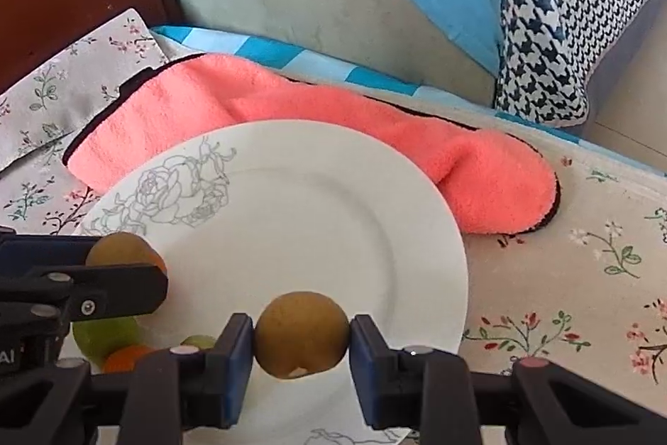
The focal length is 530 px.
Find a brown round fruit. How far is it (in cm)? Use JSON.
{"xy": [113, 249], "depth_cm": 19.0}
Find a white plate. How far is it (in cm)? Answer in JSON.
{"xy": [252, 213], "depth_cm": 26.8}
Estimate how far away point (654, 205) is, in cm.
23.5
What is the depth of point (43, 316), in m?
0.118
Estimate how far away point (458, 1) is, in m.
0.292
